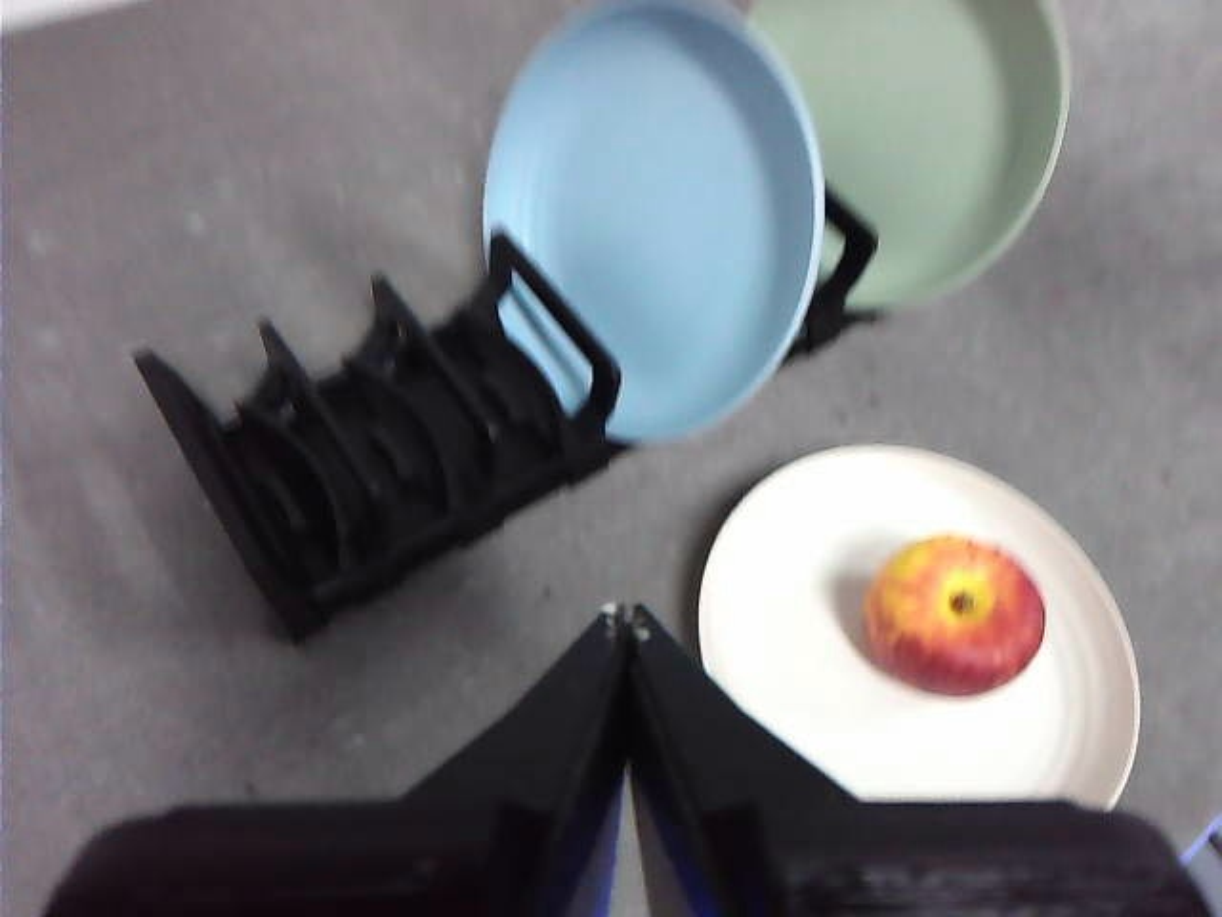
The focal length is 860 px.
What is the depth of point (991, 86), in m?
0.43
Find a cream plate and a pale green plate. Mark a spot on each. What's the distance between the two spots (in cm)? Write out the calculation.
Cream plate: pixel (795, 554), depth ≈ 42.9 cm
Pale green plate: pixel (936, 96), depth ≈ 45.4 cm
Offset across the image ≈ 24.9 cm
Depth offset = 45.4 - 42.9 = 2.5 cm
Total distance = sqrt(offset across the image^2 + depth offset^2) = sqrt(24.9^2 + 2.5^2) = 25.0 cm
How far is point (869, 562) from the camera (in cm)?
43.3
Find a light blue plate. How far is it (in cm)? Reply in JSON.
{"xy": [655, 176], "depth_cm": 41.9}
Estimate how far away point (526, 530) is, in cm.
43.1
